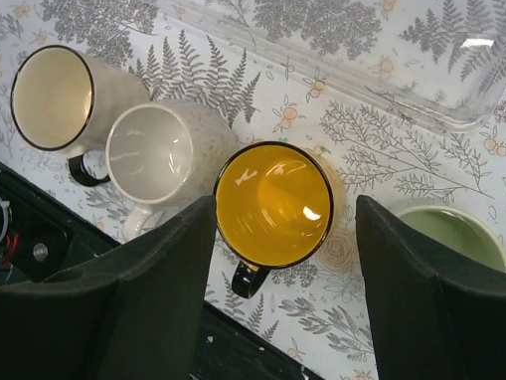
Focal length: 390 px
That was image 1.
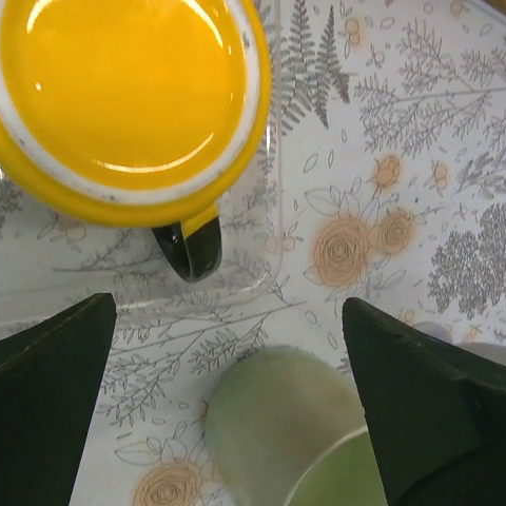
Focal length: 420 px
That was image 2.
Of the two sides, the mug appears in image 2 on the left.
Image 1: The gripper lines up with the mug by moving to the left.
